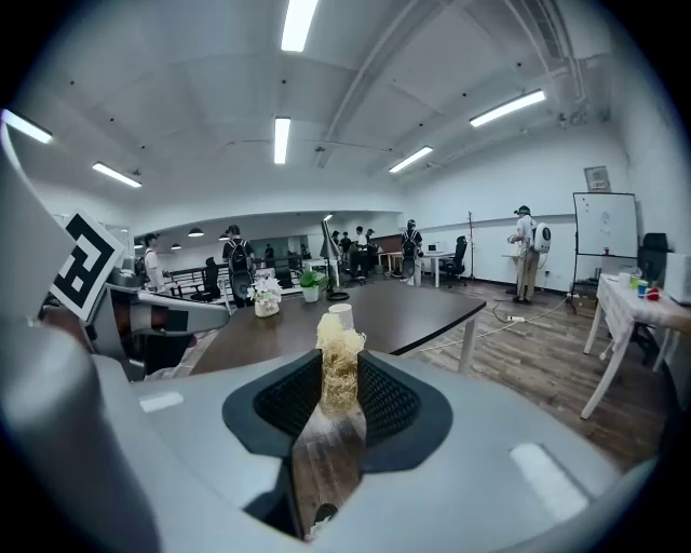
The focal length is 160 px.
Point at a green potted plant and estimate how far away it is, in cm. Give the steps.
Position in the image: (313, 281)
Opposite edges: (304, 298), (317, 272)
Size in pixels = sqrt((317 - 304)^2 + (298 - 272)^2) = 29 px
Physical size ≈ 17.8 cm
Depth = focal length * physical size / size in pixels = 160 * 17.8 / 29 = 98.2 cm
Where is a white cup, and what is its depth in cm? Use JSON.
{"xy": [341, 310], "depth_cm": 55.2}
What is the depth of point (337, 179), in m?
4.053
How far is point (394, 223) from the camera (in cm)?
532.9
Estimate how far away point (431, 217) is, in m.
4.033
